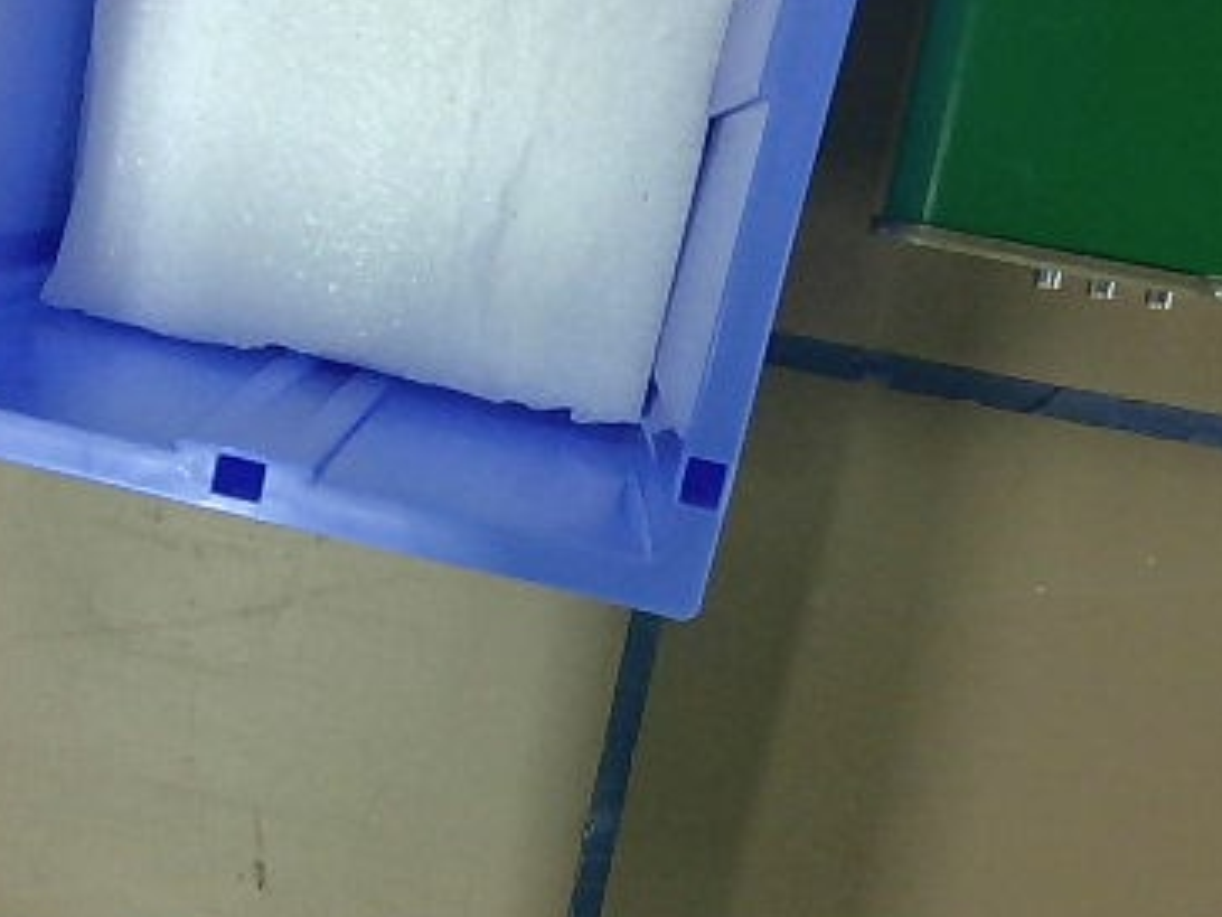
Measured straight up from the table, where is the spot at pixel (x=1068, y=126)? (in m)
0.077
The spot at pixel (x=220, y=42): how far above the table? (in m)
0.034
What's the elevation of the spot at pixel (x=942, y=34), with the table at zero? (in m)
0.072
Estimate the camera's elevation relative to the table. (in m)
0.455
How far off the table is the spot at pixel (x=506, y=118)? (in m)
0.034
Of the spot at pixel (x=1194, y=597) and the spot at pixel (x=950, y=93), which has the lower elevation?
spot at pixel (x=1194, y=597)
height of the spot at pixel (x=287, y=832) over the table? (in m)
0.000
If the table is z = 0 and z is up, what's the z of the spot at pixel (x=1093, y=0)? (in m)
0.076
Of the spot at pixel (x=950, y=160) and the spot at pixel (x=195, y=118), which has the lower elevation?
spot at pixel (x=195, y=118)
